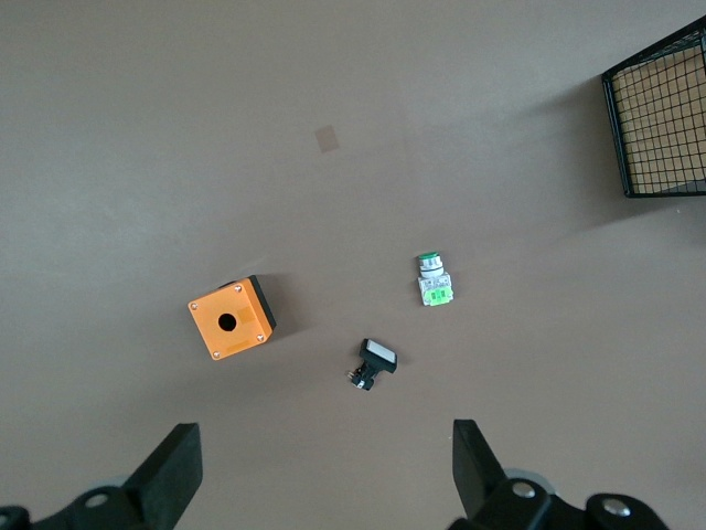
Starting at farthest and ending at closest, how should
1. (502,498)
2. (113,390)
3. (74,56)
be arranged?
(113,390)
(74,56)
(502,498)

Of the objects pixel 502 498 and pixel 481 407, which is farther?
pixel 481 407

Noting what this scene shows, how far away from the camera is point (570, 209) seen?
541 millimetres

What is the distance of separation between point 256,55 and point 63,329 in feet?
1.453

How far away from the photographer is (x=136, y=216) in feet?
1.804

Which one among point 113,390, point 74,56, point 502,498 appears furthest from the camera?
point 113,390

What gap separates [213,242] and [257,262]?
62 millimetres

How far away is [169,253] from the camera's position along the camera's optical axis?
557mm

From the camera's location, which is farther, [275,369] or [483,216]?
[275,369]

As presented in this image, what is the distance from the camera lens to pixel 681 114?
44.6cm

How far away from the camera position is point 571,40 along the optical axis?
0.510 m

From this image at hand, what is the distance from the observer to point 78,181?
54.4 cm

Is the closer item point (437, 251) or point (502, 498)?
point (502, 498)

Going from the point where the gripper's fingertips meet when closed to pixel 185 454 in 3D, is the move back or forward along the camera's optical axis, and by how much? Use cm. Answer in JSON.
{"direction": "back", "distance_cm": 2.6}

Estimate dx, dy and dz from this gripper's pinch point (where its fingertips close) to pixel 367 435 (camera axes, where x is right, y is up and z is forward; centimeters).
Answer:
(2.6, -16.9, 43.0)

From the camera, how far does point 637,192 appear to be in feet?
1.741

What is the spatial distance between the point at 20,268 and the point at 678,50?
80.5 cm

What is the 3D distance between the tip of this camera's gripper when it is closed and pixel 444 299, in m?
0.389

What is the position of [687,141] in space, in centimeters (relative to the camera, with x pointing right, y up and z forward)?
(34.9, 13.5, 44.6)

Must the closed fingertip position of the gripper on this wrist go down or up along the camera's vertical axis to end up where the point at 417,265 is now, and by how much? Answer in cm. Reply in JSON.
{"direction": "up", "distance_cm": 6.8}

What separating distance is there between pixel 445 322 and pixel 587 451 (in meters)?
0.277

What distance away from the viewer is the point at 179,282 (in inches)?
22.15

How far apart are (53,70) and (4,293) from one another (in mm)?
297

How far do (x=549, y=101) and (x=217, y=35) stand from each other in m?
0.413

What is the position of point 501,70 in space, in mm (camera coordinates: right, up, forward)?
(176, 243, 516)

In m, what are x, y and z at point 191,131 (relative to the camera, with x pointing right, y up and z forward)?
(-0.207, 0.172, 0.532)

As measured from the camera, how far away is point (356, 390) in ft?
1.915
